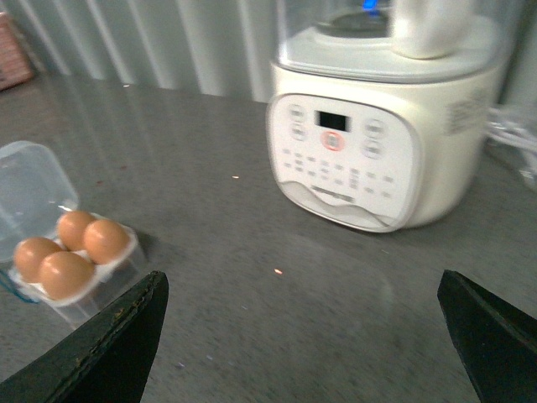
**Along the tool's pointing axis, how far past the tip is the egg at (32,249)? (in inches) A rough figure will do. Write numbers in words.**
seven inches

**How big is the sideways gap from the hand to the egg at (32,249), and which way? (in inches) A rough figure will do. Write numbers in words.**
left by nine inches

